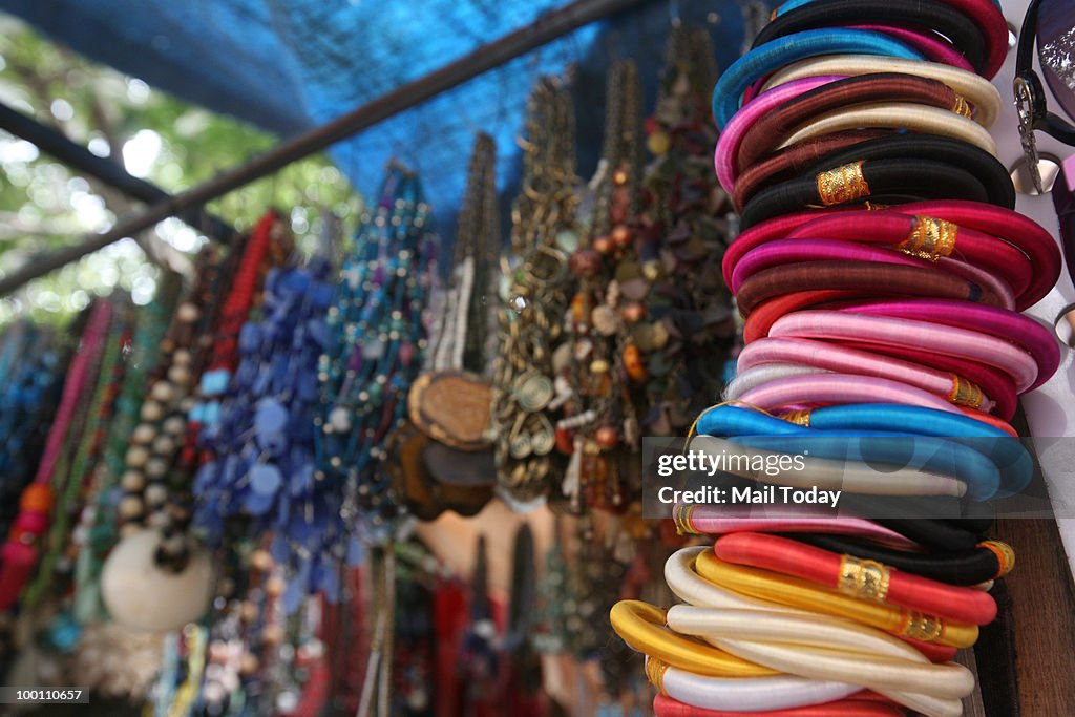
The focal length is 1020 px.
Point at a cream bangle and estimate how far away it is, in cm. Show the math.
Position in the image: (821, 651)
Edge pixels: (669, 616), (972, 684)
Size in pixels = √((972 − 669)² + (684 − 616)²) = 311 px
Real size ≈ 7.0 cm
Depth = focal length × real size ÷ size in pixels = 1020 × 7.0 ÷ 311 = 23.0 cm
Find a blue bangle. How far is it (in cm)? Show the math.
Position in the image: (882, 426)
Edge pixels: (701, 416), (1030, 458)
Size in pixels = √((1030 − 701)² + (458 − 416)²) = 332 px
Real size ≈ 7.8 cm
Depth = focal length × real size ÷ size in pixels = 1020 × 7.8 ÷ 332 = 24.0 cm
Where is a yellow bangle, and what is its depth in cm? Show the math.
Position in the image: (833, 602)
Edge pixels: (695, 566), (976, 640)
Size in pixels = √((976 − 695)² + (640 − 566)²) = 291 px
Real size ≈ 6.7 cm
Depth = focal length × real size ÷ size in pixels = 1020 × 6.7 ÷ 291 = 23.5 cm
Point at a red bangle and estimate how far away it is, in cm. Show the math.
Position in the image: (857, 576)
Edge pixels: (717, 540), (994, 613)
Size in pixels = √((994 − 717)² + (613 − 540)²) = 286 px
Real size ≈ 6.5 cm
Depth = focal length × real size ÷ size in pixels = 1020 × 6.5 ÷ 286 = 23.2 cm
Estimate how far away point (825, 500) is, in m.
0.241
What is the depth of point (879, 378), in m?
0.247
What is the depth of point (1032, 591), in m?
0.277
